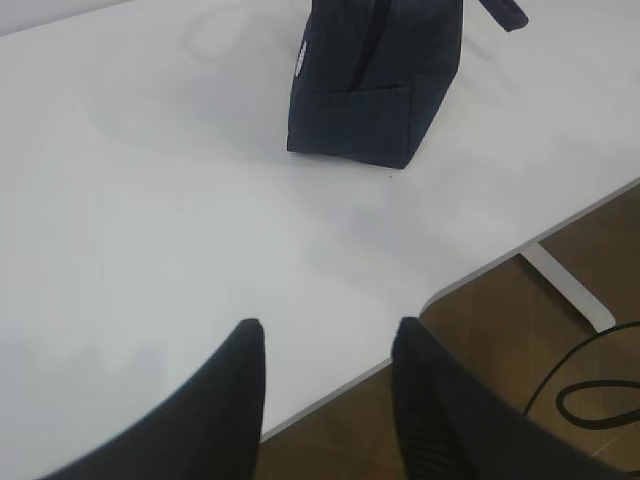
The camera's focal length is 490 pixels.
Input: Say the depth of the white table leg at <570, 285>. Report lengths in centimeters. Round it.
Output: 121
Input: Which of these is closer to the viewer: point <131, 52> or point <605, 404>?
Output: point <131, 52>
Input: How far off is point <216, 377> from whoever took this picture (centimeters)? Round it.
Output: 9
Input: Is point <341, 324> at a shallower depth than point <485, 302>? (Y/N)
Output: Y
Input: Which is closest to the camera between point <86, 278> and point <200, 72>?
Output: point <86, 278>
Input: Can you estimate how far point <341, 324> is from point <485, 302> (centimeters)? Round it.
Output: 90
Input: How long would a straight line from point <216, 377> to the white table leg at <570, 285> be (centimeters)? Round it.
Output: 129
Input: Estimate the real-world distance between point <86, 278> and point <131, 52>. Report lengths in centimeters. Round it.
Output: 33
